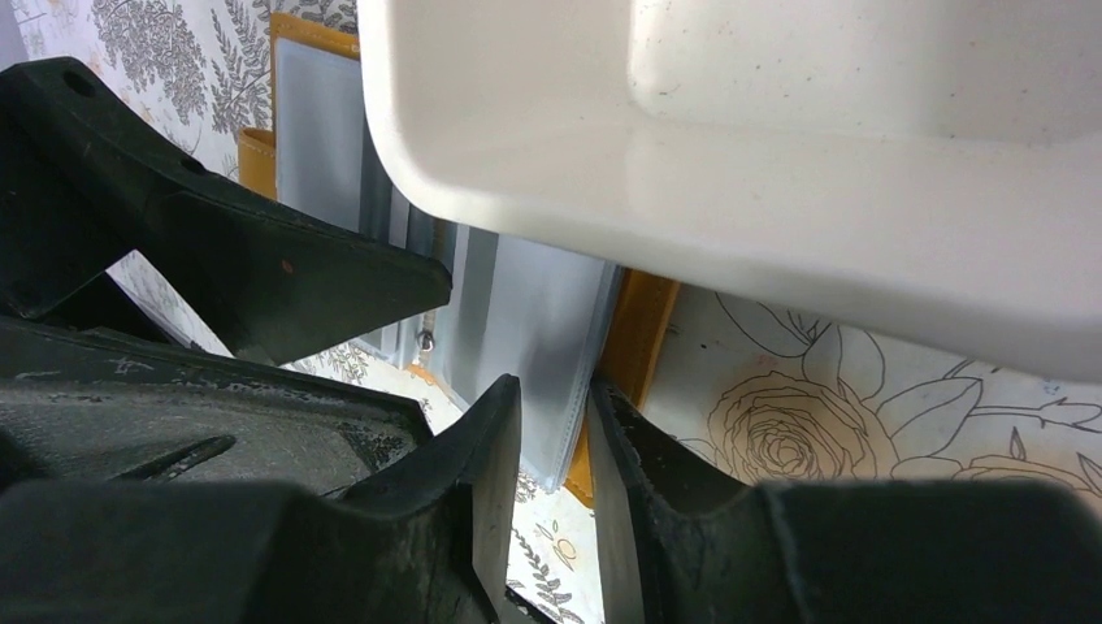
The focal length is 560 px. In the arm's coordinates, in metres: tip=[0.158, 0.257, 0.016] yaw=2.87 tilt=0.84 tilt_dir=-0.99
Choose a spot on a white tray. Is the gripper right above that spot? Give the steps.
White tray: at (702, 129)
Where the gripper would land: (553, 387)
Gap right in the picture ≈ 0.036 m
Gap up in the picture ≈ 0.065 m
Picture right, in the arm's axes = (cos(yaw), sin(yaw)) = (cos(2.87), sin(2.87)) = (-0.963, 0.268)
Picture up, in the arm's axes = (-sin(yaw), cos(yaw)) = (-0.268, -0.963)
Move = gap right × picture right + gap up × picture up = 0.036 × (-0.963, 0.268) + 0.065 × (-0.268, -0.963) = (-0.052, -0.053) m
Goal = tip + move = (0.158, 0.257) + (-0.052, -0.053) = (0.106, 0.204) m
Distance to move = √((-0.052)² + (-0.053)²) = 0.074 m
Lined up (within 0.02 m)? 0.074 ≥ 0.02, so no
